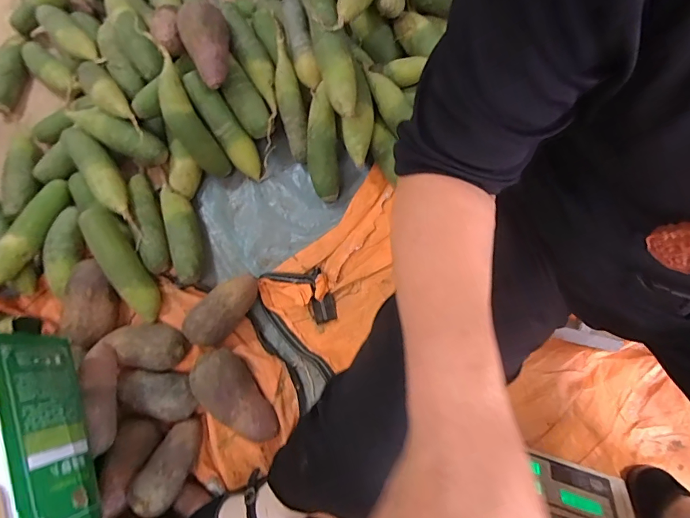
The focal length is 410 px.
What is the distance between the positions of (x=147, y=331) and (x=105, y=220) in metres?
0.204

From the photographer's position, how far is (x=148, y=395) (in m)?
0.687

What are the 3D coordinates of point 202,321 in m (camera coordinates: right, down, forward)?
(-0.230, 0.102, 0.700)

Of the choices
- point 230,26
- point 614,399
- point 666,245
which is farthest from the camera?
point 230,26

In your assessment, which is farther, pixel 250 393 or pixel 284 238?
pixel 284 238

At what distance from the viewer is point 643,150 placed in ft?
0.688

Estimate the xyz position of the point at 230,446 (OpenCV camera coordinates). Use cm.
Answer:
(-18.7, 31.1, 70.7)

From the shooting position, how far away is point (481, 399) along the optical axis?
0.188 m

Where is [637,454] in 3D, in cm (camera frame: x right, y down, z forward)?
(46.5, 31.0, 61.9)

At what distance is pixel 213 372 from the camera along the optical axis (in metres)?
0.668

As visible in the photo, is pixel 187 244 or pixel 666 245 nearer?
pixel 666 245

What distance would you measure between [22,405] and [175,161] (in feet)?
1.541

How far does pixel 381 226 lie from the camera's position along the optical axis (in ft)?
2.528

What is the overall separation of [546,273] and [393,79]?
53.9cm

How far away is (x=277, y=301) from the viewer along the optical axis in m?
0.767

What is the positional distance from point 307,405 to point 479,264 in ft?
1.747

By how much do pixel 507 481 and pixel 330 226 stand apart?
2.157ft

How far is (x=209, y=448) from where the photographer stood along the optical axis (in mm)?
707

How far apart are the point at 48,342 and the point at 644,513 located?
0.861 m

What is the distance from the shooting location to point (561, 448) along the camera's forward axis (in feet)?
2.056

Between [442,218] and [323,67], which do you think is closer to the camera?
[442,218]

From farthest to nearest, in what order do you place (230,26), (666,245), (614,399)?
(230,26)
(614,399)
(666,245)

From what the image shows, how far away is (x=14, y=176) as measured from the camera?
0.862m
